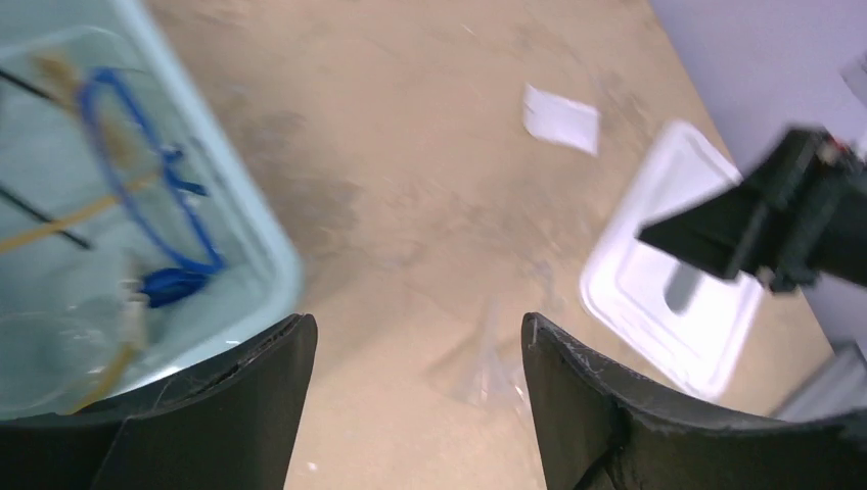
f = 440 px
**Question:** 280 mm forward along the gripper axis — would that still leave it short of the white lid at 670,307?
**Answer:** nope

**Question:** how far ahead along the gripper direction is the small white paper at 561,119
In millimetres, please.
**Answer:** about 370 mm

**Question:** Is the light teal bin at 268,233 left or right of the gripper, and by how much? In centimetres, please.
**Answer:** left by 9 cm

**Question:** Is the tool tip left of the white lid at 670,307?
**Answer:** yep

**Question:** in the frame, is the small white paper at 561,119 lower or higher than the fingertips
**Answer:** higher

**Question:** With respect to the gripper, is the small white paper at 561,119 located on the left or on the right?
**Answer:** right

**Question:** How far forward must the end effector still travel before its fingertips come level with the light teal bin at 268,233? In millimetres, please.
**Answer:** about 91 mm

